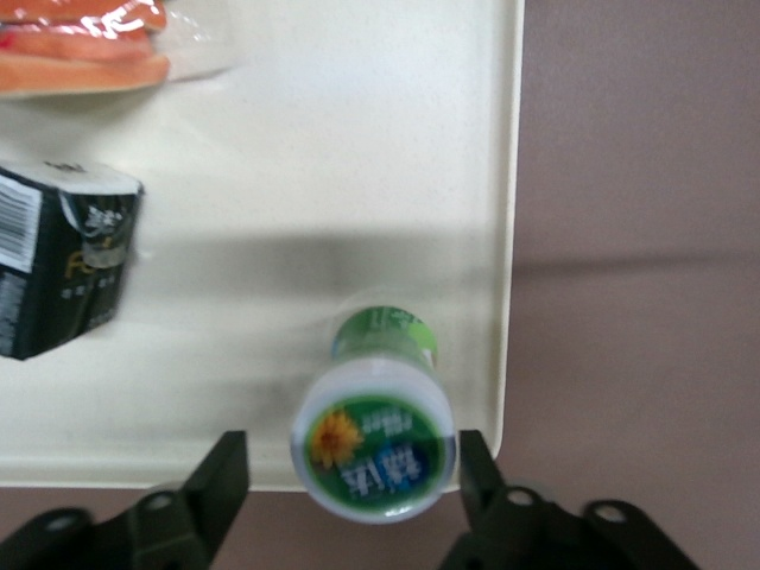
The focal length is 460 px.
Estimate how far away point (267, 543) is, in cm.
26.3
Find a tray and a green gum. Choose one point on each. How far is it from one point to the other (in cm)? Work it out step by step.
Tray: pixel (297, 154), depth: about 20.5 cm
Green gum: pixel (375, 439), depth: about 14.8 cm
Offset in the image plane: about 11.4 cm
Depth offset = 20.5 - 14.8 = 5.7 cm
Straight-line distance = sqrt(offset in the image plane^2 + depth offset^2) = sqrt(11.4^2 + 5.7^2) = 12.7 cm
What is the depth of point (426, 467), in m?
0.15
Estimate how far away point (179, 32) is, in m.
0.19
